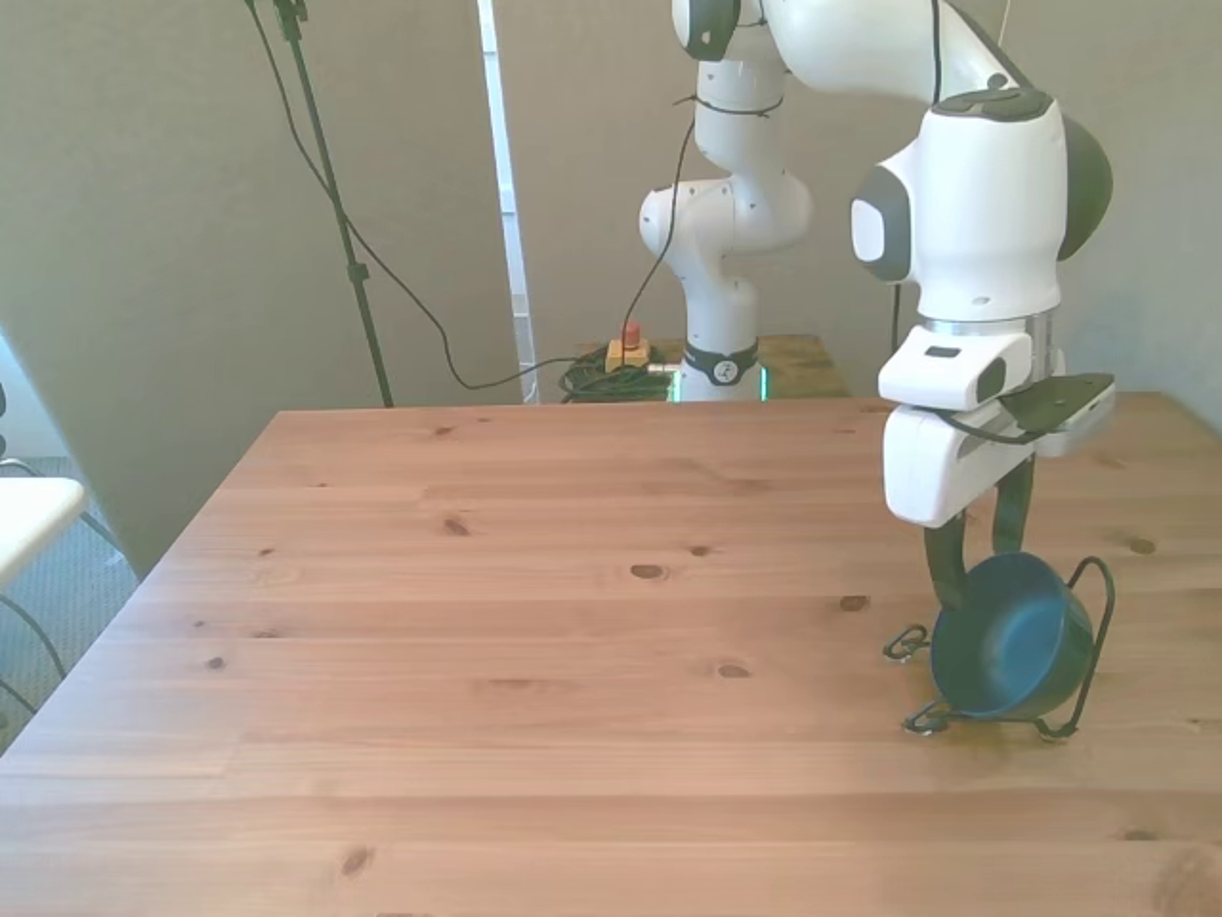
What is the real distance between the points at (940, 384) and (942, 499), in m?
0.074
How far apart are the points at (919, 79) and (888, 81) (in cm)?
2.5
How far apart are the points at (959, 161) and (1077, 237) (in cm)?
15.9
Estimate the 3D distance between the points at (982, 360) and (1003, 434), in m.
0.086
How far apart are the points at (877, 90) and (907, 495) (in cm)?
38.9
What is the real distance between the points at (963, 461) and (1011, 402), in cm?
5.4
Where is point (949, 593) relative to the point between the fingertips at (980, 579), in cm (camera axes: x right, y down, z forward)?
-3.9, 0.4, -3.5
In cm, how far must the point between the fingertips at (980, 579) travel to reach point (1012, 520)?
5.4
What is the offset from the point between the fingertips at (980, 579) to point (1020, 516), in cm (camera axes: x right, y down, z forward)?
3.0, -4.9, -0.2
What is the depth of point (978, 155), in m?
0.441
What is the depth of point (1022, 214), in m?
0.445
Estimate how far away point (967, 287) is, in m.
0.474
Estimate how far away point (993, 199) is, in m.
0.445
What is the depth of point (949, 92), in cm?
62.4
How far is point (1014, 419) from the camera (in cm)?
53.0
